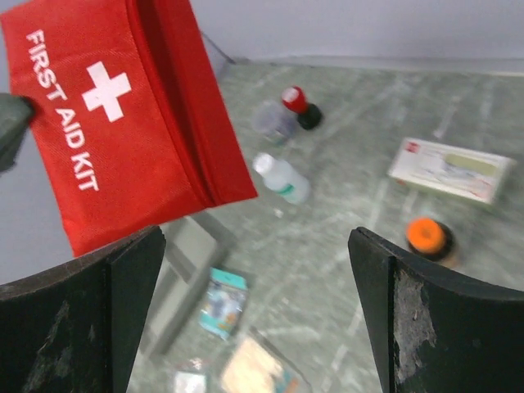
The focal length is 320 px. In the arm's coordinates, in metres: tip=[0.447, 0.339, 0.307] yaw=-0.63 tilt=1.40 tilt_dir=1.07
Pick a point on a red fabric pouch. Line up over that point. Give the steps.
Red fabric pouch: at (132, 127)
Going straight down, the gripper lands at: (416, 307)
Gap right in the picture ≈ -0.082 m
Gap up in the picture ≈ 0.078 m
Picture right, in the arm's axes = (cos(yaw), sin(yaw)) = (cos(-0.63), sin(-0.63)) = (0.808, -0.589)
Picture up, in the arm's axes = (-sin(yaw), cos(yaw)) = (0.589, 0.808)
Move = gap right * picture right + gap up * picture up = -0.082 * (0.808, -0.589) + 0.078 * (0.589, 0.808) = (-0.020, 0.111) m
Target = tip + move = (0.447, 0.339) + (-0.020, 0.111) = (0.427, 0.450) m
Length of the move = sqrt((-0.020)^2 + 0.111^2) = 0.113 m
Lined up before moving (within 0.02 m)? 0.113 >= 0.02, so no
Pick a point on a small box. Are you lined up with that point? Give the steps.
Small box: at (472, 175)
Going straight down, the gripper lands at: (416, 307)
Gap right in the picture ≈ 0.089 m
Gap up in the picture ≈ 0.122 m
Picture right, in the arm's axes = (cos(yaw), sin(yaw)) = (cos(-0.63), sin(-0.63)) = (0.808, -0.589)
Picture up, in the arm's axes = (-sin(yaw), cos(yaw)) = (0.589, 0.808)
Move = gap right * picture right + gap up * picture up = 0.089 * (0.808, -0.589) + 0.122 * (0.589, 0.808) = (0.144, 0.046) m
Target = tip + move = (0.447, 0.339) + (0.144, 0.046) = (0.591, 0.385) m
Length of the move = sqrt(0.144^2 + 0.046^2) = 0.151 m
Lined up (within 0.02 m)? 0.151 >= 0.02, so no
